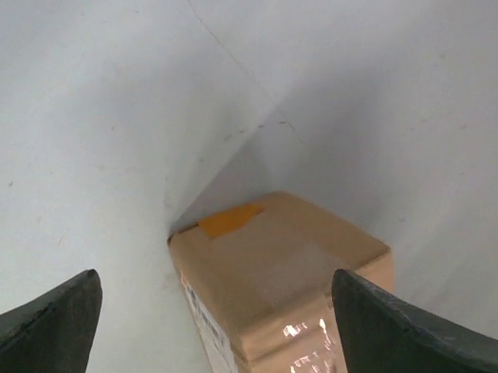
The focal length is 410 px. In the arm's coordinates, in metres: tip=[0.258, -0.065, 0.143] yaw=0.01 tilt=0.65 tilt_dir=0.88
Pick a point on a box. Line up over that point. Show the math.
Box: pixel (260, 255)
Spot straight below the gripper: (124, 182)
Error right in the picture ≈ 0.062 m
Error up in the picture ≈ -0.036 m
Picture right, in the arm's axes = (cos(yaw), sin(yaw)) = (cos(0.01), sin(0.01)) = (1.000, 0.010)
Picture up, in the arm's axes = (-sin(yaw), cos(yaw)) = (-0.010, 1.000)
Move = error right × picture right + error up × picture up = 0.062 × (1.000, 0.010) + (-0.036) × (-0.010, 1.000) = (0.062, -0.035) m
New position = tip + move = (0.258, -0.065) + (0.062, -0.035) = (0.320, -0.100) m
Distance to move = √(0.062² + (-0.035)²) = 0.071 m
Lined up already (within 0.02 m)? 0.071 ≥ 0.02, so no
